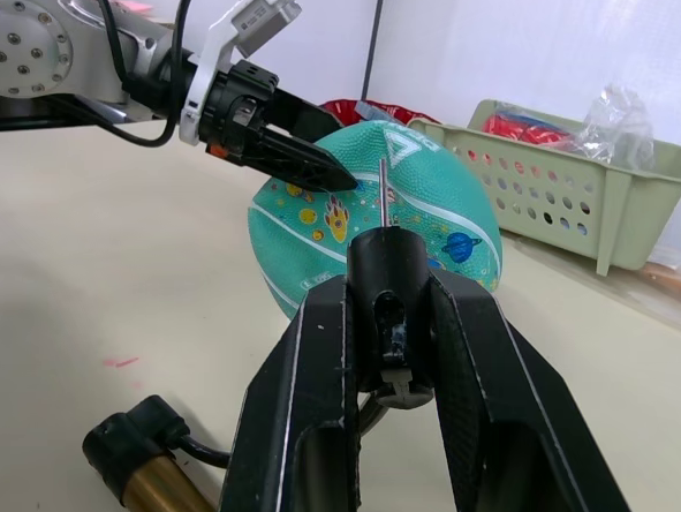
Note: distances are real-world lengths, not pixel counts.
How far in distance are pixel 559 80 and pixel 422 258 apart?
30.21 inches

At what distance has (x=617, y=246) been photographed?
0.455 meters

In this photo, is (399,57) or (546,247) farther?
(399,57)

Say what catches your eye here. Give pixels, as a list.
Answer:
- needle (383, 193)

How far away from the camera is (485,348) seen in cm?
6.7

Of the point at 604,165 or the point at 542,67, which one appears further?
the point at 542,67

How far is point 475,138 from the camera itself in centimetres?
49.7

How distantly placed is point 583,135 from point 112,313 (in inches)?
20.42

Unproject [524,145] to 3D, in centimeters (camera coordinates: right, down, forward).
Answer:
(19.3, -11.5, 47.2)

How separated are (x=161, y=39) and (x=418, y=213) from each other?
0.615ft

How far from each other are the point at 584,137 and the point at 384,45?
0.559m

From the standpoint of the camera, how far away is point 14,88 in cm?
25.2

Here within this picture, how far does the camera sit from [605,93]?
1.663 feet

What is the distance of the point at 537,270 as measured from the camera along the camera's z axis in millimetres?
479

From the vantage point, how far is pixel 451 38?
2.754 feet

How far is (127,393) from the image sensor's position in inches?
11.11

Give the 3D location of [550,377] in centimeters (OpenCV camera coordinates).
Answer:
(3.0, 1.8, 6.5)

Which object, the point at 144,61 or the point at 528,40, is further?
the point at 528,40
